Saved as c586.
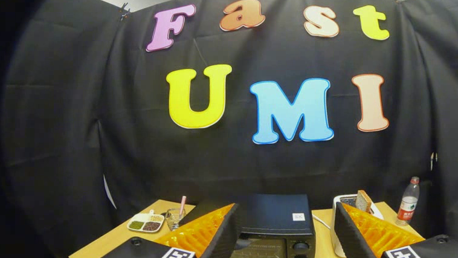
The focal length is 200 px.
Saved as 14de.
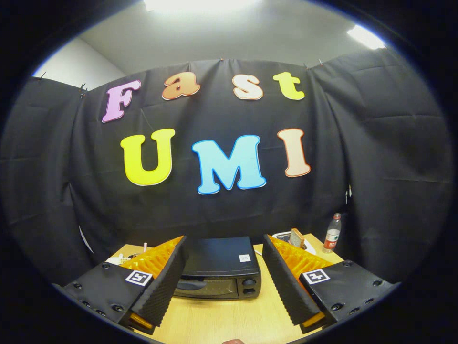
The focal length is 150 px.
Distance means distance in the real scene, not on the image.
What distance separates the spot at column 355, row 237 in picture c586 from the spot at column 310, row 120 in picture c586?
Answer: approximately 72.2 cm
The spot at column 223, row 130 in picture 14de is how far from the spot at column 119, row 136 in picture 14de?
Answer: approximately 57.1 cm
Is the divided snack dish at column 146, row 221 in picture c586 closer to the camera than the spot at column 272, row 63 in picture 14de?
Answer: yes
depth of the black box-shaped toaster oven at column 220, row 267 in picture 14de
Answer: approximately 30.8 cm
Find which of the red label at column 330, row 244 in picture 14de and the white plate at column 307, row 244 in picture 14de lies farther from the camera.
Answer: the red label
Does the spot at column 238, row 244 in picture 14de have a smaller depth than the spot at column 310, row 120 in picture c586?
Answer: yes
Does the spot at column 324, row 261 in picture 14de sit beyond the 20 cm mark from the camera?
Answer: no
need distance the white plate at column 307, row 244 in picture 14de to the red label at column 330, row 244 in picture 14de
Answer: approximately 19.0 cm
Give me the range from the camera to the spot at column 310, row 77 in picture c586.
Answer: approximately 74.0 cm
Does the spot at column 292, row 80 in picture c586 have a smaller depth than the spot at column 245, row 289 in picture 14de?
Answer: no
